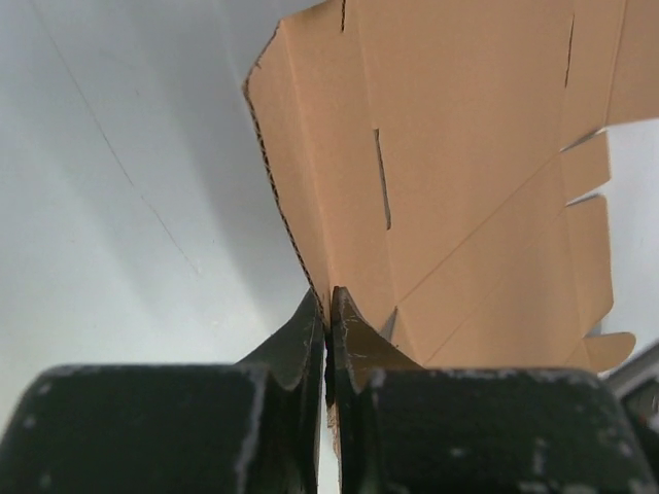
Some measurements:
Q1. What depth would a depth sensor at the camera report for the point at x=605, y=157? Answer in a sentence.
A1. The point at x=605, y=157 sits 42.5 centimeters from the camera.

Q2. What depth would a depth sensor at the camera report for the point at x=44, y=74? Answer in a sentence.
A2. The point at x=44, y=74 sits 22.9 centimeters from the camera.

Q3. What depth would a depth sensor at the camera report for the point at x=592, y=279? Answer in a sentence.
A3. The point at x=592, y=279 sits 46.4 centimeters from the camera.

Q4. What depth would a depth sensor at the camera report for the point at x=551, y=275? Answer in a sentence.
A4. The point at x=551, y=275 sits 42.3 centimeters from the camera.

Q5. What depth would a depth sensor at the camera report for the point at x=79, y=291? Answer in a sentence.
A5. The point at x=79, y=291 sits 26.3 centimeters from the camera.

